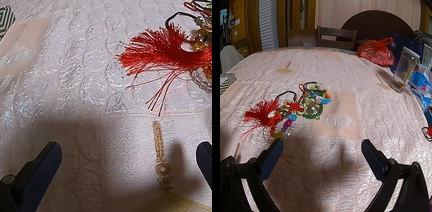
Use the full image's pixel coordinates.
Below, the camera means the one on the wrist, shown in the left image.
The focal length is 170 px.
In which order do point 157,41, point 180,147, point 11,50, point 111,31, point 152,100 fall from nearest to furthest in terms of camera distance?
point 180,147 → point 152,100 → point 157,41 → point 111,31 → point 11,50

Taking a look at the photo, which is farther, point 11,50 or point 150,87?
point 11,50

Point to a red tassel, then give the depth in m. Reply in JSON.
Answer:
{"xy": [165, 52], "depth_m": 0.183}

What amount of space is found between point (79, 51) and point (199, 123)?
0.161 metres

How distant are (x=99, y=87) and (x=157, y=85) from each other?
0.193 ft

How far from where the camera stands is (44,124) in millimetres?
165

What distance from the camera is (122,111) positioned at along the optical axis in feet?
0.522

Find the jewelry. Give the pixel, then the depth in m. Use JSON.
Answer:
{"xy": [207, 47], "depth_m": 0.170}

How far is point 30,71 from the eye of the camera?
20.4cm

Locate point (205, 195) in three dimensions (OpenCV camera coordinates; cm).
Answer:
(7.9, 7.6, 11.0)

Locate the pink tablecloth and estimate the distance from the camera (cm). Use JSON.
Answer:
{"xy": [73, 52], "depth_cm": 20.8}

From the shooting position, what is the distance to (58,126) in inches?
6.37

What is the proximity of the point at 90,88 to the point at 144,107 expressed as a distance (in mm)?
59

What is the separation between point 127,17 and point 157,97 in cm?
14.2

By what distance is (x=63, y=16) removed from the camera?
25.8 centimetres

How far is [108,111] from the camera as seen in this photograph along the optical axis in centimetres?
16.1

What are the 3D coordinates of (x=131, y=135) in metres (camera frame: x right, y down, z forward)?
(0.021, 0.026, 0.147)

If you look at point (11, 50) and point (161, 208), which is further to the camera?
point (11, 50)

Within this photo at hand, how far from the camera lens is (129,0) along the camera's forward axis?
254 millimetres

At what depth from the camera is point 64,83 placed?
0.609ft
